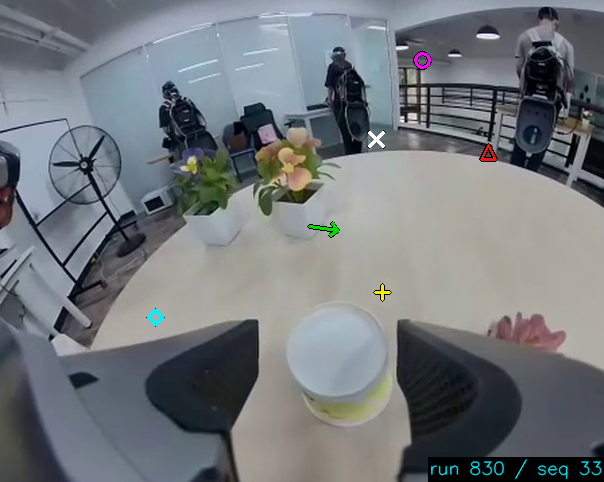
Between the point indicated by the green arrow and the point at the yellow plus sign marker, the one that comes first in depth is the point at the yellow plus sign marker.
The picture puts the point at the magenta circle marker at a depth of 2.92 metres.
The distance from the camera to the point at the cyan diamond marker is 0.24 metres.
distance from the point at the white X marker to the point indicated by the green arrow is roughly 3.73 metres
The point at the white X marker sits 3.28 metres from the camera.
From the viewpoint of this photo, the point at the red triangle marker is 2.02 metres away.
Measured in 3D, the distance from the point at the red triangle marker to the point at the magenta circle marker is 2.81 metres.
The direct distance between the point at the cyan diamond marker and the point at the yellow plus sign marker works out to 0.29 metres.
